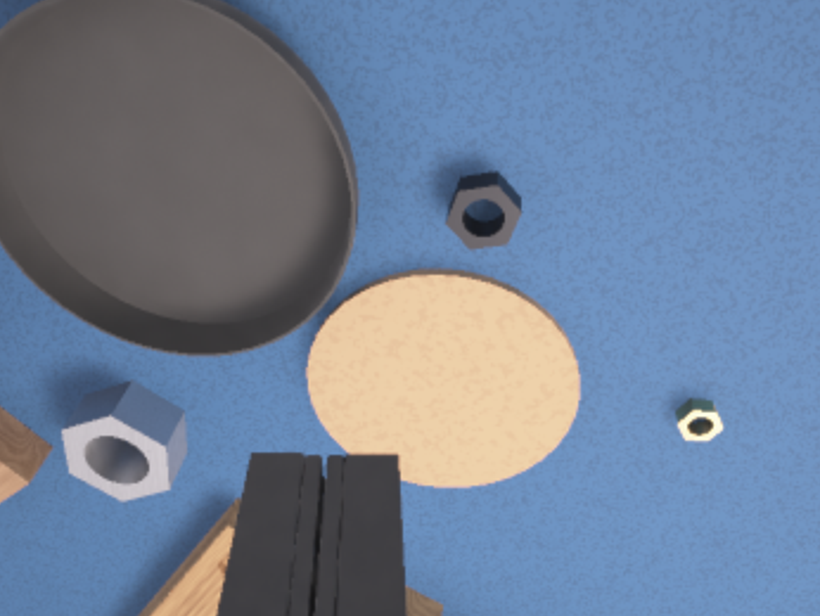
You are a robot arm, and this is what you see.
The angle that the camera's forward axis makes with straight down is 34 deg.
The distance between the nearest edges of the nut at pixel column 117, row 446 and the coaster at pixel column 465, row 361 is 0.052 metres.
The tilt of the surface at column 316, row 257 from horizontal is 1 deg.
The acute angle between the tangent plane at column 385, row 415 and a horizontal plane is 0 deg.
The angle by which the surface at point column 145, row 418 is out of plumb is 1 deg.
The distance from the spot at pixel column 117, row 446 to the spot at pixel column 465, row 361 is 0.144 metres.
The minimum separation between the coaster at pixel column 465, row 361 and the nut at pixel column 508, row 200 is 0.013 metres.
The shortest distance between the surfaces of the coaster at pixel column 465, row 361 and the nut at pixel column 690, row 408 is 0.034 metres.
